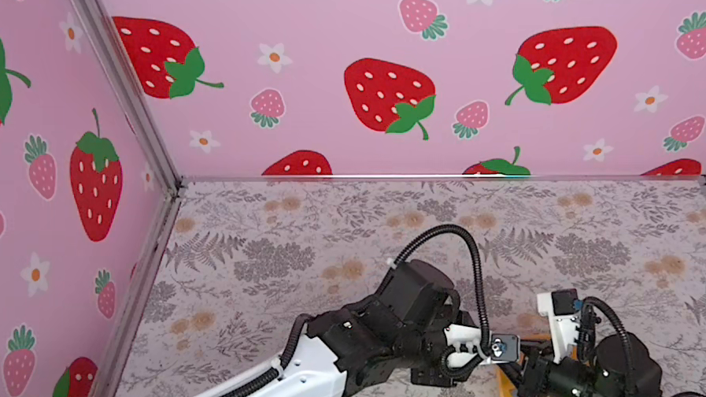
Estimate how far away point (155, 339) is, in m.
0.999
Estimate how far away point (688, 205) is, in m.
1.201
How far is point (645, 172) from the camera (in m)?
1.282
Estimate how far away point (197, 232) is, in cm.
115.0
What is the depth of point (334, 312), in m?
0.597
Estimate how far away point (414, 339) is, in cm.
62.0
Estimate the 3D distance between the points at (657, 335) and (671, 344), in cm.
2.7
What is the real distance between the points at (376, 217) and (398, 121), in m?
0.200
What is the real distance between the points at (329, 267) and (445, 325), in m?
0.439
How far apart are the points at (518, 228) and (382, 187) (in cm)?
29.8
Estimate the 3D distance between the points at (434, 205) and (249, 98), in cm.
42.5
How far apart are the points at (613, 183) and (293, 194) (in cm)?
68.7
